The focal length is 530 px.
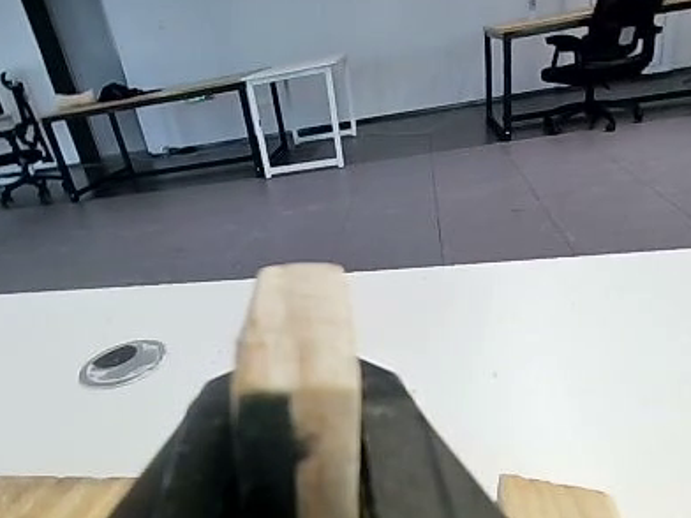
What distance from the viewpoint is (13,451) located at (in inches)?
11.00

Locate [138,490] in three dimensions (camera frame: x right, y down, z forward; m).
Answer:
(-0.025, 0.028, 0.061)

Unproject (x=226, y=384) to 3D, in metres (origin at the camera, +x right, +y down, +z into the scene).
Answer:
(-0.017, 0.018, 0.075)

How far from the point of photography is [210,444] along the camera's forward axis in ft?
0.21

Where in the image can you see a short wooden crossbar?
[302,358]

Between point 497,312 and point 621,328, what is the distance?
6.5 cm

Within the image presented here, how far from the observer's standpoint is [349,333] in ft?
0.23

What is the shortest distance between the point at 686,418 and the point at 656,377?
2.8 cm

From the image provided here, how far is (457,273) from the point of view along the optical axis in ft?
1.23

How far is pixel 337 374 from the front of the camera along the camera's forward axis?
2.40 inches

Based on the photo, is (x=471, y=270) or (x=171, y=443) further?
(x=471, y=270)

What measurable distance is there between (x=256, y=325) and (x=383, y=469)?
25mm

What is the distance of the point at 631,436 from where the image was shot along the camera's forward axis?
0.22 meters

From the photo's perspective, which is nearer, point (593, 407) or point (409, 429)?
point (409, 429)

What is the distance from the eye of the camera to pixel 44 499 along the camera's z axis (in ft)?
0.64

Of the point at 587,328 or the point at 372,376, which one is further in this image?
the point at 587,328

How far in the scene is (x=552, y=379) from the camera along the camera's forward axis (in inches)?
10.33

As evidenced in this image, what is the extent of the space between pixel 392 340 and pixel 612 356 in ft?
0.38
